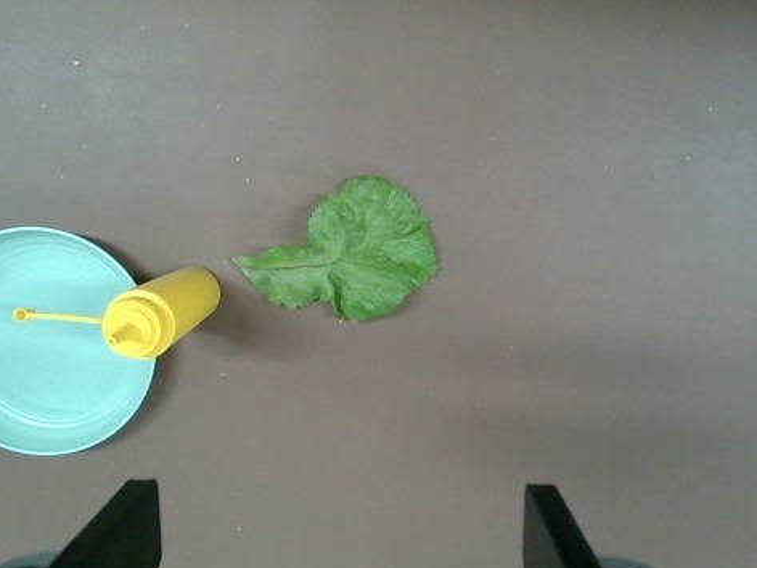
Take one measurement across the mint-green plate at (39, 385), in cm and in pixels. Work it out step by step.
True span ≈ 20.0 cm
Opposite edges: (6, 231), (61, 453)
Span in pixels = sqrt((61 - 6)^2 + (453 - 231)^2) = 229 px
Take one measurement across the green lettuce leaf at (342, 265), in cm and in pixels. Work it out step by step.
True span ≈ 14.5 cm
Opposite edges: (284, 306), (420, 211)
Span in pixels = sqrt((420 - 284)^2 + (306 - 211)^2) = 166 px
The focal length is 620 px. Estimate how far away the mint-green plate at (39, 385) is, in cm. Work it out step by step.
Distance = focal length * true span / span in pixels = 620 * 20.0 / 229 = 54.1 cm
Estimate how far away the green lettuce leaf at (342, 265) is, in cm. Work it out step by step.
Distance = focal length * true span / span in pixels = 620 * 14.5 / 166 = 54.2 cm
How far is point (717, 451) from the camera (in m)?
0.577
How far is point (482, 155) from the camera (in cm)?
54.3
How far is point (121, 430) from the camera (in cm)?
56.3
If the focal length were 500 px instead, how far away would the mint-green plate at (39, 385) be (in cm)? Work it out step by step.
Distance = focal length * true span / span in pixels = 500 * 20.0 / 229 = 43.7 cm
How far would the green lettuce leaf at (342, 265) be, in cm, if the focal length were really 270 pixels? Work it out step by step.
Distance = focal length * true span / span in pixels = 270 * 14.5 / 166 = 23.6 cm
